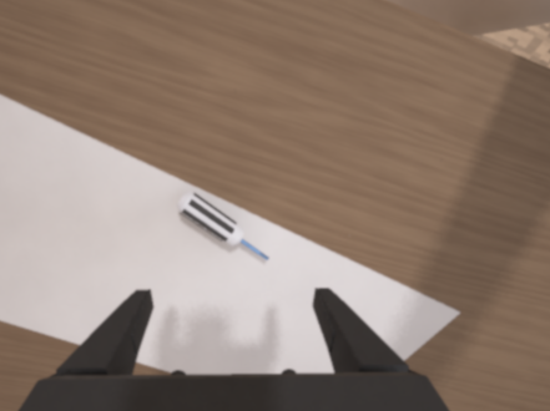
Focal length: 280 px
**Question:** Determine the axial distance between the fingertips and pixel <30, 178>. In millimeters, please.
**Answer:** 90mm.

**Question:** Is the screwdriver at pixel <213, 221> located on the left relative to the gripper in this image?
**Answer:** Yes.

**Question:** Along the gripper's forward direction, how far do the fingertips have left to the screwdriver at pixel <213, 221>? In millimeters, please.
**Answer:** 74mm.

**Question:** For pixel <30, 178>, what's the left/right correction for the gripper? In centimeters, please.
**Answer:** 14.8cm to the left.

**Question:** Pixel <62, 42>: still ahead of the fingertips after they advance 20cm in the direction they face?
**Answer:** No.

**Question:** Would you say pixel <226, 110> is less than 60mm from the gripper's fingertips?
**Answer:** No.

